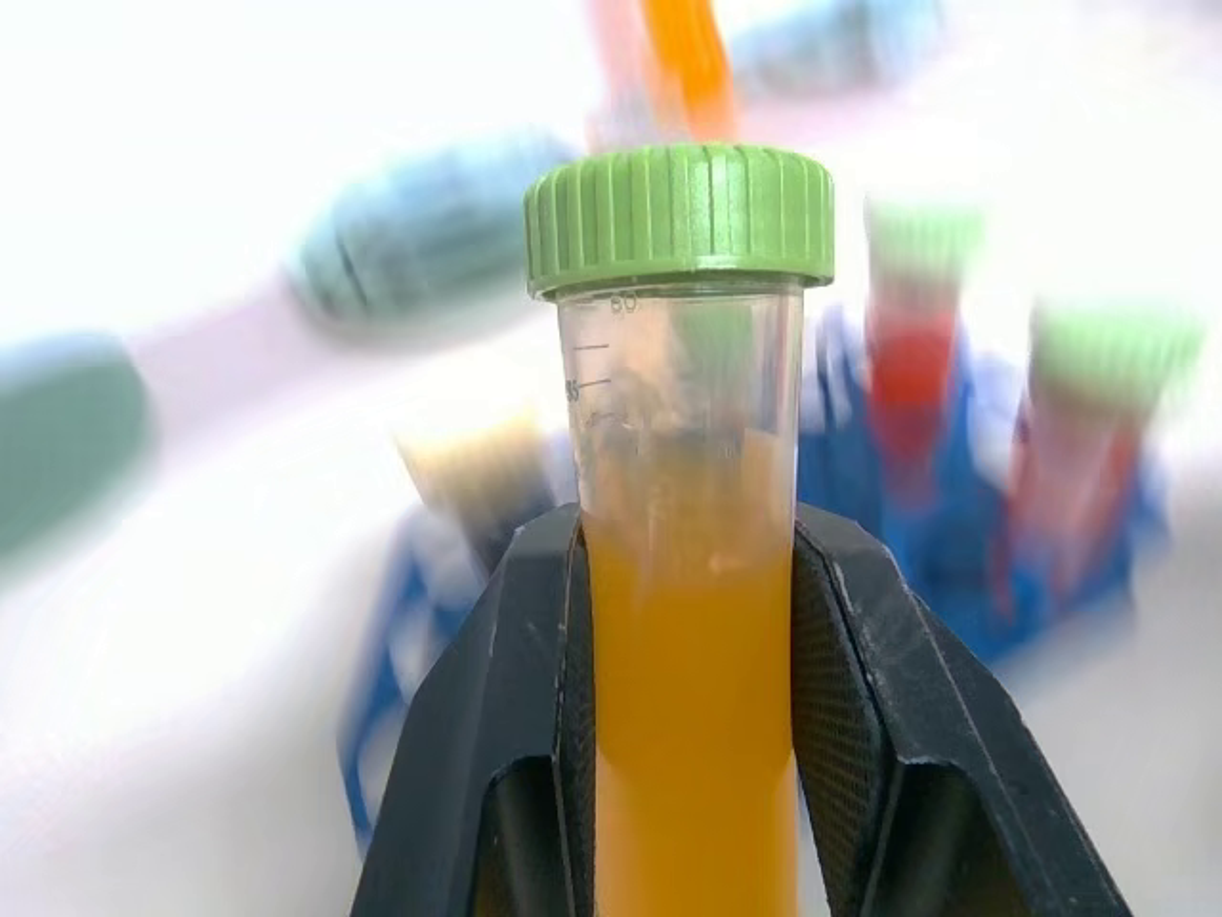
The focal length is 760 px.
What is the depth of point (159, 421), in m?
0.45
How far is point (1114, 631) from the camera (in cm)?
23.1
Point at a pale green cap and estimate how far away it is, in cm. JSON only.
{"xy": [684, 209], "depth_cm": 7.0}
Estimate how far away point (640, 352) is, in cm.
7.6
